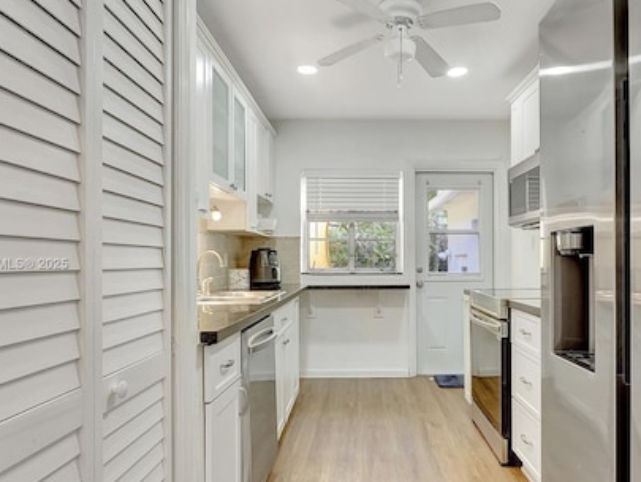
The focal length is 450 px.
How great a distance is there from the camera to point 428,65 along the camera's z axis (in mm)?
2552

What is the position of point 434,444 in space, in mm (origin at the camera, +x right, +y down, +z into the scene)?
(705, 1247, 2611)

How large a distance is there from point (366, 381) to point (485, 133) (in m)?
2.61

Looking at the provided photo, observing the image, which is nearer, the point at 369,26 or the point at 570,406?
the point at 570,406

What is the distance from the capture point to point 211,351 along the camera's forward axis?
152 cm

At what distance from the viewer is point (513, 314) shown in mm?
2289

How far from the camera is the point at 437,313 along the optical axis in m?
4.27

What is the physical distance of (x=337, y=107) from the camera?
3.94 metres

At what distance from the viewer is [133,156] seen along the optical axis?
109cm

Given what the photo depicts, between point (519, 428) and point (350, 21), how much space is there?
2.35 meters

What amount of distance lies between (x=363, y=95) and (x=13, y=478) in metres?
3.40

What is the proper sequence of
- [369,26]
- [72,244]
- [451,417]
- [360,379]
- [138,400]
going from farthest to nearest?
[360,379], [451,417], [369,26], [138,400], [72,244]

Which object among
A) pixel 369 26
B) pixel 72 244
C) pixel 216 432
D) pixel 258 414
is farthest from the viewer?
pixel 369 26

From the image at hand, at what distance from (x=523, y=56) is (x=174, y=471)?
2932mm

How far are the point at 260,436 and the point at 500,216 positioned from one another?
3127 mm

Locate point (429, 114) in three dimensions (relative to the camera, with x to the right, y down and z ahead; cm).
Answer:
(102, -115, 407)

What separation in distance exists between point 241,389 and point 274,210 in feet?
8.87

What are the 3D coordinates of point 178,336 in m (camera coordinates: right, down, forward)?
(-0.38, 0.27, 1.28)

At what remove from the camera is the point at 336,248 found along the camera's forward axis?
4.34 m

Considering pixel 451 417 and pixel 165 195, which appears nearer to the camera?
pixel 165 195

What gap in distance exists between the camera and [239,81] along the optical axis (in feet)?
9.87

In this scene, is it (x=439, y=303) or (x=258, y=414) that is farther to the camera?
(x=439, y=303)

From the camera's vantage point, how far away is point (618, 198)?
0.78m
